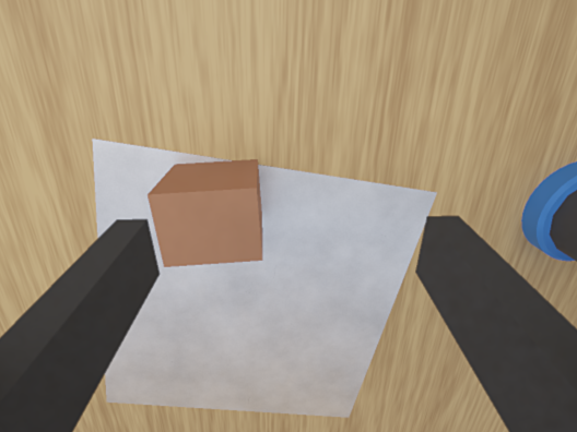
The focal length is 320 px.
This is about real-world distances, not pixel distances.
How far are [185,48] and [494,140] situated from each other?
0.813 feet

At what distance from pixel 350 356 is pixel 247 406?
0.443 ft

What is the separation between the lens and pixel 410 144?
0.261 m

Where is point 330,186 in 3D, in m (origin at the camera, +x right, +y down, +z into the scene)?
(0.035, -0.025, 0.270)

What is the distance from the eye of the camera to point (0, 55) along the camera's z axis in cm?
21.3

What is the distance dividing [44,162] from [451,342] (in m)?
0.422

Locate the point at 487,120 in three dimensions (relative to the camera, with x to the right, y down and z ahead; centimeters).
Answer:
(15.7, -7.6, 25.7)

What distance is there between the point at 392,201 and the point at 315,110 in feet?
0.338

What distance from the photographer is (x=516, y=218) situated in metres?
0.298

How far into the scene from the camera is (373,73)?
236 mm

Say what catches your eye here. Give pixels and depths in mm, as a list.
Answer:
- block (209, 213): 201 mm

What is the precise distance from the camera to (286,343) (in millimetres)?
342

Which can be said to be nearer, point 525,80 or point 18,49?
point 18,49

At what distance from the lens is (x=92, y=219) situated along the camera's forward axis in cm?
26.8

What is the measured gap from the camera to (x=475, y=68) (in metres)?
0.240

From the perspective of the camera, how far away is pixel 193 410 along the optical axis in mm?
377
